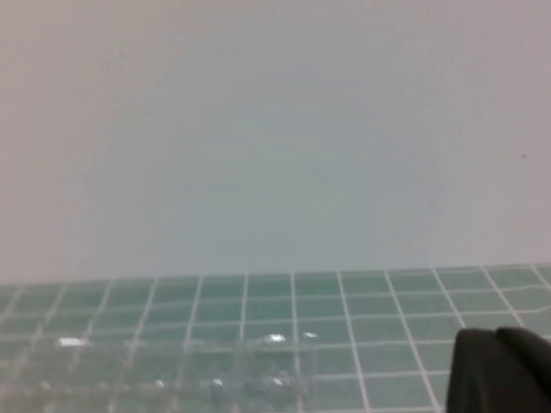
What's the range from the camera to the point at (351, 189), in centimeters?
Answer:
55.4 centimeters
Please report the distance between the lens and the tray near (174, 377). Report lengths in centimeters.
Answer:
45.2 centimeters
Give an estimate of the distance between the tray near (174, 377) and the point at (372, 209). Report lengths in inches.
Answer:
9.3 inches
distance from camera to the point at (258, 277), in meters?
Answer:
0.583 meters
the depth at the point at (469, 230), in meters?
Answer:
0.570 meters
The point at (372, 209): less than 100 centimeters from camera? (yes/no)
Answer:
Yes
